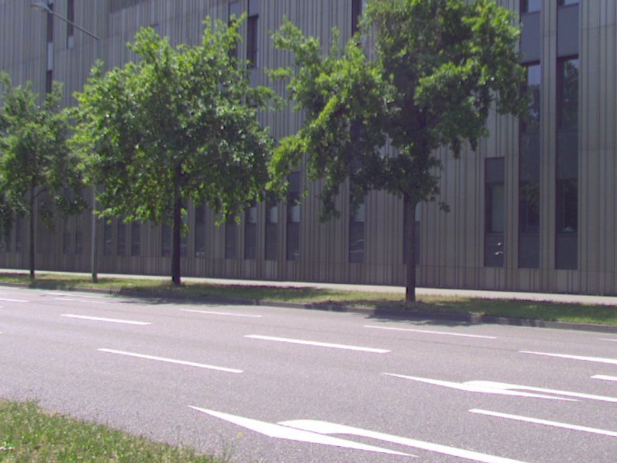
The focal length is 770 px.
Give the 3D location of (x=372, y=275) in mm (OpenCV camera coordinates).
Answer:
(2489, 1644, 29545)

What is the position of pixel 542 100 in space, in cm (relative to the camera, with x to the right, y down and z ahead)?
(766, -416, 2487)

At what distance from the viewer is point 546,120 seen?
29.3 metres

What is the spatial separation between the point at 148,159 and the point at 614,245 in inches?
581

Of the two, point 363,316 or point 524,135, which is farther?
point 524,135

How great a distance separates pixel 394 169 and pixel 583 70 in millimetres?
10748

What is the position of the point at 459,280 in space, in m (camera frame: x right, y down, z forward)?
(5.31, 1.68, 26.96)

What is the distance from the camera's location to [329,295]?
2535cm

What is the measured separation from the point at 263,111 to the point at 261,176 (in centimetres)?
305

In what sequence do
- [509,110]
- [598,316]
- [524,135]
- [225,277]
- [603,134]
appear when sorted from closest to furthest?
[598,316]
[509,110]
[603,134]
[524,135]
[225,277]

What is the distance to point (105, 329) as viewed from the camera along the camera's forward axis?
14432mm

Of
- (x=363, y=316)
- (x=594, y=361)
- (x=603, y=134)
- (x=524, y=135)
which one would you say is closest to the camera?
(x=594, y=361)

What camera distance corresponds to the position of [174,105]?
27.1 metres

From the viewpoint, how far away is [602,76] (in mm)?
23492

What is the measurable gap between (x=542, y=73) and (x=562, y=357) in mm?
15960

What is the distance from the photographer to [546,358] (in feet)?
35.7

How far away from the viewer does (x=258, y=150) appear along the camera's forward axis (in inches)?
947

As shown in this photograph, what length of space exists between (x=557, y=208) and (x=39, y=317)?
1594cm

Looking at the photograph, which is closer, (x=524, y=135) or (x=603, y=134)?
(x=603, y=134)

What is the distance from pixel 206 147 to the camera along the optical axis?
2374 cm

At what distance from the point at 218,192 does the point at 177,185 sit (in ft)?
5.36

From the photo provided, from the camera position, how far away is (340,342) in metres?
12.5

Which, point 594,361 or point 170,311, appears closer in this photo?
point 594,361
